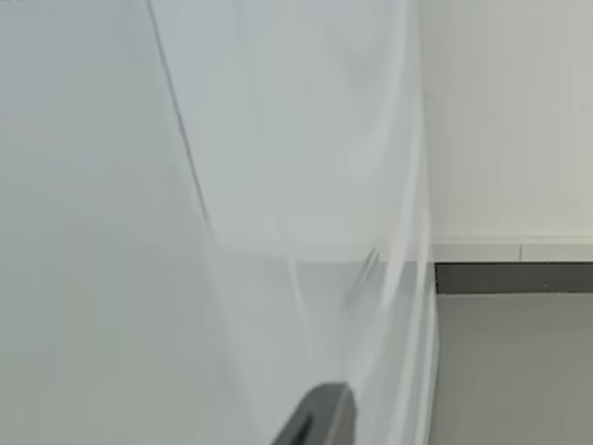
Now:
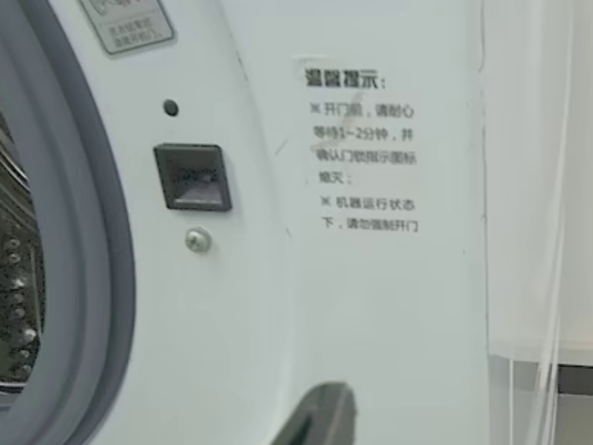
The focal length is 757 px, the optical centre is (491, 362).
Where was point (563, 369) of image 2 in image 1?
[440, 267]
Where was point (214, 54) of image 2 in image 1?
out of view
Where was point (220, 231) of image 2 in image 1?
out of view
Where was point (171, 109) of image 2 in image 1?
out of view
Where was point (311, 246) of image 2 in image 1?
out of view
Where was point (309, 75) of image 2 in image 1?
out of view
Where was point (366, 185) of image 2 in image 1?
out of view
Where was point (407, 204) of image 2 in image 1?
out of view
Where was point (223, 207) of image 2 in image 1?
out of view
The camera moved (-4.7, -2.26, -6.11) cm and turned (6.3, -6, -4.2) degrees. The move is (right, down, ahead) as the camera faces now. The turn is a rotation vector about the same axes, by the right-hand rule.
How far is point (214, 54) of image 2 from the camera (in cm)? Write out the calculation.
Match in image 1: out of view, so can't triangulate
Depth: about 22.6 cm
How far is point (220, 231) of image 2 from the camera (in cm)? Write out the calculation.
Match in image 1: out of view, so can't triangulate
Depth: about 26.0 cm
